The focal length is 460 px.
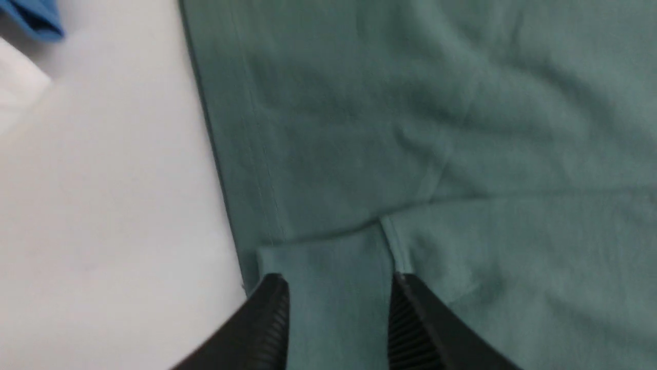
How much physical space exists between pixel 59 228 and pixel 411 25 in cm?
17.9

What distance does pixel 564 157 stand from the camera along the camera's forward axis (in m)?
0.189

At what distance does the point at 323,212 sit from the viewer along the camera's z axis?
198 millimetres

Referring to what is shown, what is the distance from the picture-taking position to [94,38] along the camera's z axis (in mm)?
220

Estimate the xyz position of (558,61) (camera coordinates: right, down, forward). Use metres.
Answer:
(0.094, -0.053, 0.192)

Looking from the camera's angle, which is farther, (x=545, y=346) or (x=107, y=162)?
(x=107, y=162)

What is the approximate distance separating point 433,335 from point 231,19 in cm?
17.9

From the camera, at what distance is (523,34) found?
0.647ft

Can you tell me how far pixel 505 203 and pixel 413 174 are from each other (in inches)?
1.51

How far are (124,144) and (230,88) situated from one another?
5.4cm

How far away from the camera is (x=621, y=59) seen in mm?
194

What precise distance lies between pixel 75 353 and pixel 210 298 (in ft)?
0.204

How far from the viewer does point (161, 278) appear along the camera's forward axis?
7.88 inches

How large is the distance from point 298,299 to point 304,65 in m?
0.103

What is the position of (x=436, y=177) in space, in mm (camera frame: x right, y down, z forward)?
(44, -6, 195)

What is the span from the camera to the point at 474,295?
7.33 inches

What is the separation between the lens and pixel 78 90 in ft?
0.712

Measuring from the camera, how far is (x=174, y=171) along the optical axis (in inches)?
8.15

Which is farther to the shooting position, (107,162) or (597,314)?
(107,162)

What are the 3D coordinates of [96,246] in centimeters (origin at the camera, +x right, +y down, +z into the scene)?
(-10.3, 2.4, 20.5)
